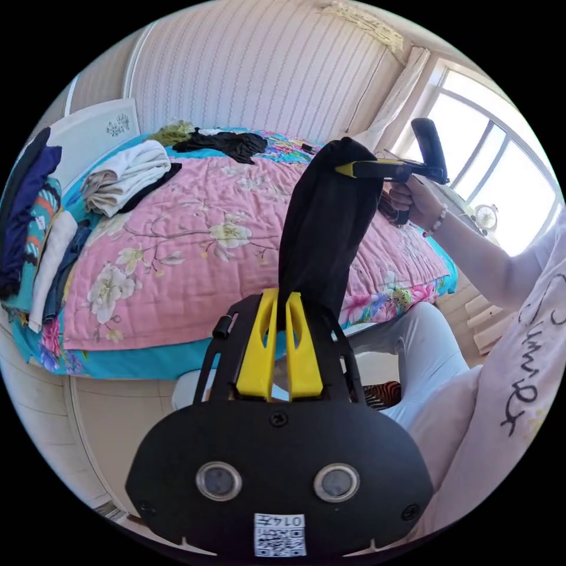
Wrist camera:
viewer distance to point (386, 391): 0.37 m
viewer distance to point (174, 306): 0.28 m
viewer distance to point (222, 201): 0.47 m
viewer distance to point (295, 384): 0.06 m
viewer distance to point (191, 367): 0.27 m
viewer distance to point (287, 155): 0.96 m
